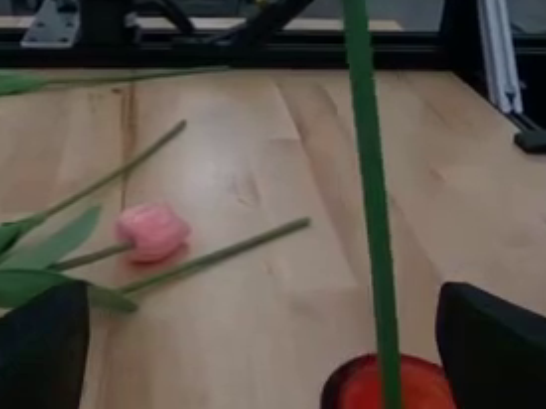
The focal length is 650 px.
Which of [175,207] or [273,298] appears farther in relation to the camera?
[175,207]

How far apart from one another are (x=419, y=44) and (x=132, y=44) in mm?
304

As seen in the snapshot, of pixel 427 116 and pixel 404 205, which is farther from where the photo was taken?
pixel 427 116

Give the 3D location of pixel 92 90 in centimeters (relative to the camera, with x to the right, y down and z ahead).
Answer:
(-16.9, -10.6, 58.6)

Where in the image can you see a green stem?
[366,139]

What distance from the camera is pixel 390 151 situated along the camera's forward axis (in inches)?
20.33

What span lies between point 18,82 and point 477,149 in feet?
1.338

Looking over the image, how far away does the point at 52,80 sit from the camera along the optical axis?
0.587 meters

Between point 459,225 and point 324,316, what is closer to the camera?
point 324,316

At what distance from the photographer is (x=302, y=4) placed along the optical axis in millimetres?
631

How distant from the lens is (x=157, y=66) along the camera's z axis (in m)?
0.641

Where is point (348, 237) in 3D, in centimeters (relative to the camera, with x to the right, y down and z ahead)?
(4.6, 2.0, 40.7)

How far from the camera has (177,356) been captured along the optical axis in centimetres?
30.8

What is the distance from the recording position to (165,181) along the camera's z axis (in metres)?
0.450

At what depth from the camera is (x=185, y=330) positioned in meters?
0.323

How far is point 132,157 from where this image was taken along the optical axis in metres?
0.479

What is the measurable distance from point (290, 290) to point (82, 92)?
1.070 feet

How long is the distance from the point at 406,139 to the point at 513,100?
139 millimetres
